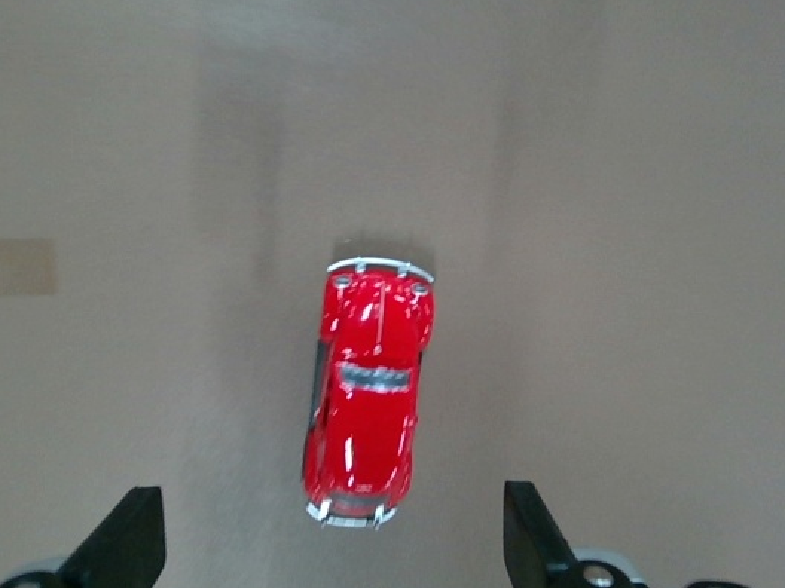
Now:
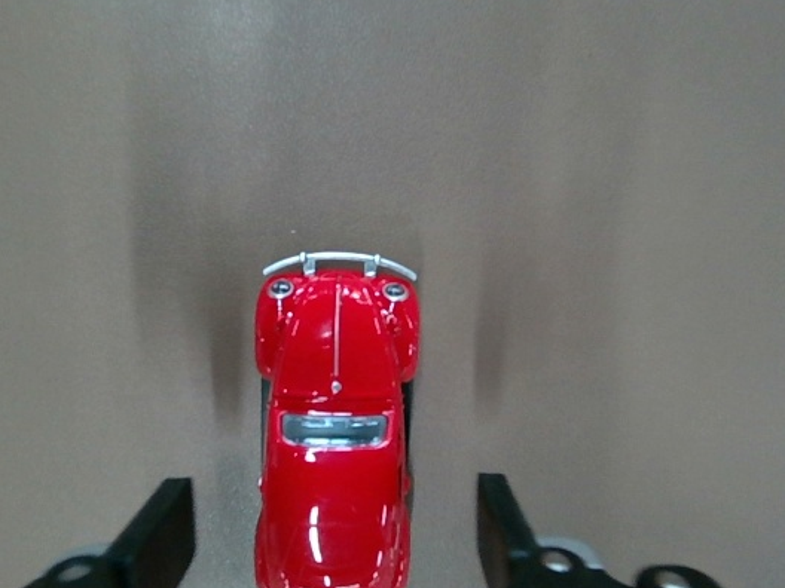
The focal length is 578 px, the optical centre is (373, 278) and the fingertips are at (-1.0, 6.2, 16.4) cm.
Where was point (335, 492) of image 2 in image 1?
[370, 421]
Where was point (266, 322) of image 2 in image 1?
[331, 304]
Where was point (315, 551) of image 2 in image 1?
[348, 462]
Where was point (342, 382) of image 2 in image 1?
[382, 348]
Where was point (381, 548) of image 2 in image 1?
[396, 465]
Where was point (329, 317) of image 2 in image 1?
[375, 303]
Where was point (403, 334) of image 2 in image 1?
[423, 318]
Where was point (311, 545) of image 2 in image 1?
[346, 458]
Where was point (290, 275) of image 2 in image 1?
[347, 272]
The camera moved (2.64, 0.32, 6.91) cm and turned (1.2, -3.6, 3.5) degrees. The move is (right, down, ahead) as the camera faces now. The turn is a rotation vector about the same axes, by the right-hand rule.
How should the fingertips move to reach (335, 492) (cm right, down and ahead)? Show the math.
Match in image 1: (370, 421)
Lens distortion: small
With the camera's turn undone = (370, 421) rotated by (-1.2, 3.6, -3.5) degrees = (416, 433)
Parallax in x = 416 - 335 = 81 px
Pixels from centre = 416 - 373 = 43 px
Depth = (focal length × move right - pixels from centre × move ahead) / parallax = (578 × 2.64 - 43 × 6.91) / 81 = (1525.92 - 297.13) / 81 = 1228.79 / 81 = 15.2 cm
Right of the camera = (x - centre x) × depth / focal length = (335 - 373) × 15.2 / 578 = -1.0 cm
Down from the camera = (y - centre y) × depth / focal length = (492 - 278) × 15.2 / 578 = 5.6 cm
From the fingertips = (right, down, depth) - fingertips = (-1.0, 5.6, 15.2) - (-1.0, 6.2, 16.4) = (0.0, -0.6, -1.2) cm
Is that point where the fingertips would close? yes
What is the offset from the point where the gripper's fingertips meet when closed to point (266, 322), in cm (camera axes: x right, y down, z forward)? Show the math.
Match in image 1: (331, 304)
Lens distortion: small
With the camera's turn undone = (331, 304) rotated by (-1.2, 3.6, -3.5) degrees = (369, 317)
Parallax in x = 369 - 266 = 103 px
Pixels from centre = 369 - 373 = -4 px
Depth = (focal length × move right - pixels from centre × move ahead) / parallax = (578 × 2.64 - (-4) × 6.91) / 103 = (1525.92 - (-27.64)) / 103 = 1553.56 / 103 = 15.1 cm
Right of the camera = (x - centre x) × depth / focal length = (266 - 373) × 15.1 / 578 = -2.8 cm
Down from the camera = (y - centre y) × depth / focal length = (322 - 278) × 15.1 / 578 = 1.1 cm
From the fingertips = (right, down, depth) - fingertips = (-2.8, 1.1, 15.1) - (-1.0, 6.2, 16.4) = (-1.8, -5.1, -1.3) cm
Is that point where the fingertips would close? no
